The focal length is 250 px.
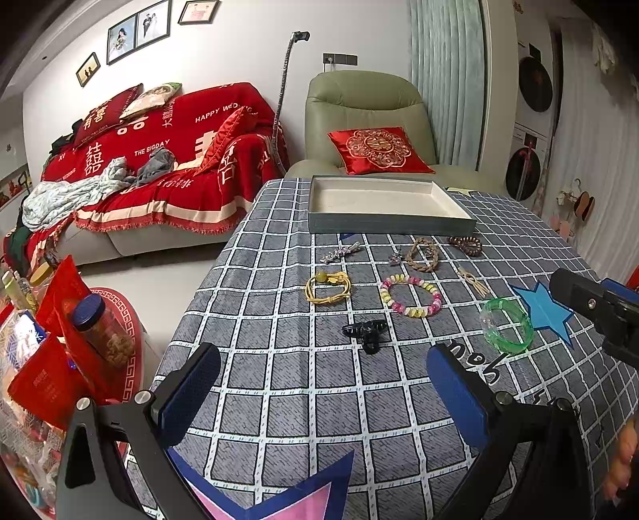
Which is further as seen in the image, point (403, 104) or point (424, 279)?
point (403, 104)

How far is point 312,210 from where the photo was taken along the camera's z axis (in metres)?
0.43

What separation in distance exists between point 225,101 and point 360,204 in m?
1.41

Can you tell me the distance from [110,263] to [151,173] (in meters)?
0.72

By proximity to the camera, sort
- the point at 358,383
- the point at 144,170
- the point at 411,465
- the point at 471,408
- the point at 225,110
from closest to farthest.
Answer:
the point at 471,408
the point at 411,465
the point at 358,383
the point at 144,170
the point at 225,110

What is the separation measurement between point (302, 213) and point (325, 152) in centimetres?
92.5

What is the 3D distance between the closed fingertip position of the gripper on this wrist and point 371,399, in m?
0.09

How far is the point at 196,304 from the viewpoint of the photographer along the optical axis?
256 mm

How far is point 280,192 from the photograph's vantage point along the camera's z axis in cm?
52.3

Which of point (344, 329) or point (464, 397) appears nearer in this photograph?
point (464, 397)

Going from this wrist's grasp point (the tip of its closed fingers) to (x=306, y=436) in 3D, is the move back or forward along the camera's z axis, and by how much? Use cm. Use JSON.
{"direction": "forward", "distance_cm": 2.4}

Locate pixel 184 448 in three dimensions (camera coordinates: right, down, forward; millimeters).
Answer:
(-109, 138, 135)

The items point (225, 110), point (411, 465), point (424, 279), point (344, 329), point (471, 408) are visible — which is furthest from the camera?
point (225, 110)

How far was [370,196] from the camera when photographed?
50.2 cm

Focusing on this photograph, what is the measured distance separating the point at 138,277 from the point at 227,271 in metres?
1.27

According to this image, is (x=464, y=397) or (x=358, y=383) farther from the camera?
(x=358, y=383)

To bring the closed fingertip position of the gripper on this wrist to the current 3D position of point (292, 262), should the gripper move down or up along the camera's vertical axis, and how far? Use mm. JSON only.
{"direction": "up", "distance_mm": 50}

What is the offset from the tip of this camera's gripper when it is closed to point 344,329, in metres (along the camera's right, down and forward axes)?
(0.020, 0.016, 0.093)

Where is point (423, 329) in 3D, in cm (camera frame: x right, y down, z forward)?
(10.3, 5.6, 23.1)

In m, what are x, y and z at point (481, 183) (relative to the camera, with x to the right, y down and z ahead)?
(0.708, -0.400, 0.882)

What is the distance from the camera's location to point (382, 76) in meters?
1.10

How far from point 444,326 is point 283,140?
1.62 meters

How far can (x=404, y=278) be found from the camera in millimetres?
283

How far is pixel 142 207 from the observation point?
92.1 centimetres

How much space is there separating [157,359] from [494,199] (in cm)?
100.7

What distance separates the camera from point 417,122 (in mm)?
1193

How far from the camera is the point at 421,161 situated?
1.02 metres
